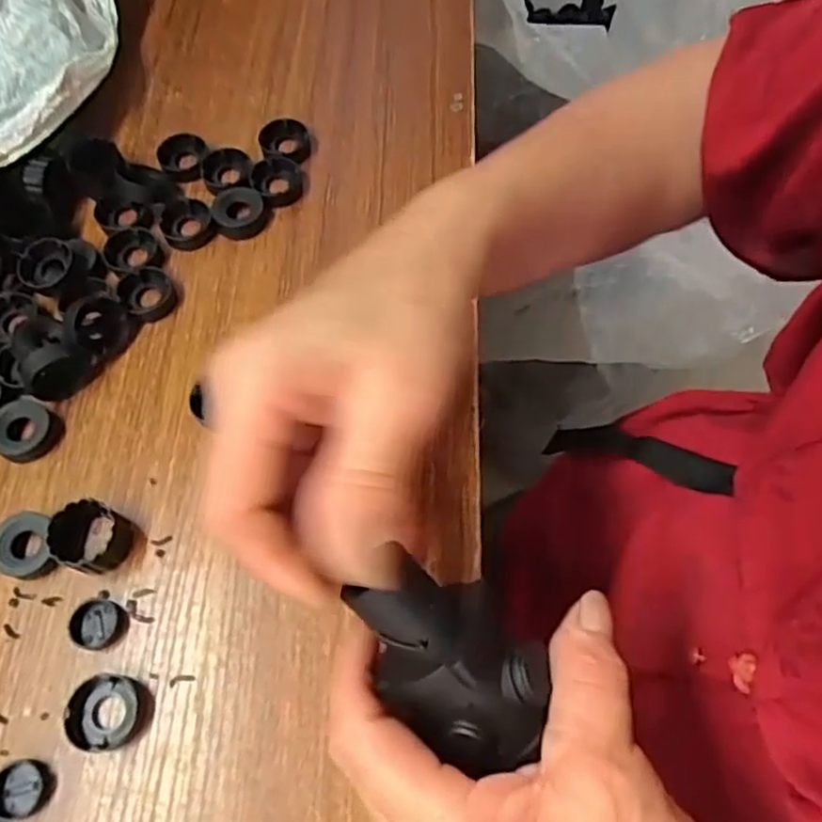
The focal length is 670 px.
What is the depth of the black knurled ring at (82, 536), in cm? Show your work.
Edge pixels: (46, 536), (135, 536)
Physical size ≈ 4.1 cm
Size in pixels = 135 − 46 = 89 px
Distance from the camera = focal length × physical size / size in pixels = 670 × 4.1 / 89 = 30.9 cm
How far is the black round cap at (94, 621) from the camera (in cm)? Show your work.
Edge pixels: (68, 624), (128, 624)
Physical size ≈ 2.7 cm
Size in pixels = 128 − 68 = 60 px
Distance from the camera = focal length × physical size / size in pixels = 670 × 2.7 / 60 = 30.2 cm
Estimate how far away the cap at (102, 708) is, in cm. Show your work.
Edge pixels: (64, 713), (150, 713)
Physical size ≈ 3.6 cm
Size in pixels = 150 − 64 = 86 px
Distance from the camera = focal length × physical size / size in pixels = 670 × 3.6 / 86 = 28.0 cm
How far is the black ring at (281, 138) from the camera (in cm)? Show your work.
Edge pixels: (258, 140), (311, 140)
Physical size ≈ 3.3 cm
Size in pixels = 311 − 258 = 53 px
Distance from the camera = focal length × physical size / size in pixels = 670 × 3.3 / 53 = 41.7 cm
